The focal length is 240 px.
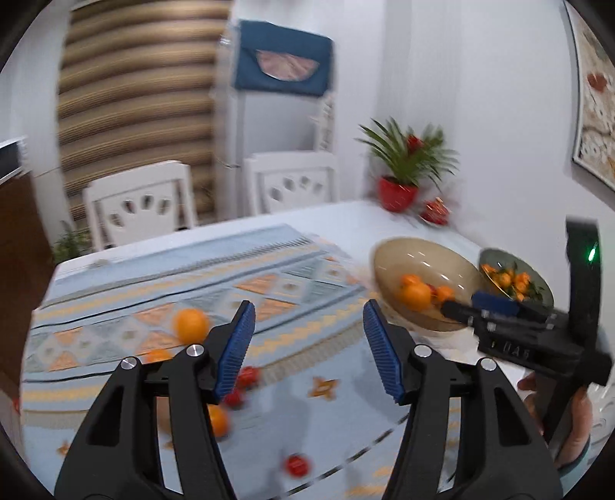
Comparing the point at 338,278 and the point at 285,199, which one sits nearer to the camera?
the point at 338,278

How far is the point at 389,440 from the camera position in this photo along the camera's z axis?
0.673ft

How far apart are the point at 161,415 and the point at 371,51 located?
1.11 m

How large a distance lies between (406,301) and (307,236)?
0.31 metres

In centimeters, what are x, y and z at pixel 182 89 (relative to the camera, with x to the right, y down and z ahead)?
(-88.9, -112.4, 124.6)

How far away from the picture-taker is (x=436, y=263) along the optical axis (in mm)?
508

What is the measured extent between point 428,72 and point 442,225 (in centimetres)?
61.9

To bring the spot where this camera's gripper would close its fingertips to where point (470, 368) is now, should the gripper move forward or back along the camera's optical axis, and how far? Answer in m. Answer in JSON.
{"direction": "back", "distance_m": 0.067}

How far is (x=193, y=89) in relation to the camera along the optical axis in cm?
129.1

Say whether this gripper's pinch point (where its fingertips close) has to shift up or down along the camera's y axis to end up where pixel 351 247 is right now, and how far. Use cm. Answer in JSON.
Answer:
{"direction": "up", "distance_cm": 3.3}

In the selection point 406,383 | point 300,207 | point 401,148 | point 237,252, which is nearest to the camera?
point 406,383

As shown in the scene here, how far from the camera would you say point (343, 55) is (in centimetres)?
76.9

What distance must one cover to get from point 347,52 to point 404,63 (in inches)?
9.63

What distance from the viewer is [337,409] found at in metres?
0.25

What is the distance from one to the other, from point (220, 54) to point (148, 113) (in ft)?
2.14

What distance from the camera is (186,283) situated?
40.6 cm

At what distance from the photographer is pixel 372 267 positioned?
1.370ft

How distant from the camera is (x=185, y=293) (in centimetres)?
38.6

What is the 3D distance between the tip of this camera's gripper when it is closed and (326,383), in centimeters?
21.4

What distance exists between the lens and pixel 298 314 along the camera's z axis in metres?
0.38

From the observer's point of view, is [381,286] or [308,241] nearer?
[381,286]

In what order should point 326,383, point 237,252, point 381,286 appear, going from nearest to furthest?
point 326,383 < point 381,286 < point 237,252

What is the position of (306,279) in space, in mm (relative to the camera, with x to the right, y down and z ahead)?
(-1, 64, 458)

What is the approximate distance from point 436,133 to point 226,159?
102.3 cm

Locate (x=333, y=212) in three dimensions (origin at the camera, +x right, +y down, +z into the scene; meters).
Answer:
(0.085, -0.113, 0.778)

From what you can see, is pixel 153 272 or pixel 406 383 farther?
pixel 153 272

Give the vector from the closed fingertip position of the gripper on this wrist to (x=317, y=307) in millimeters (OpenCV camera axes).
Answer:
(18, 70, 272)
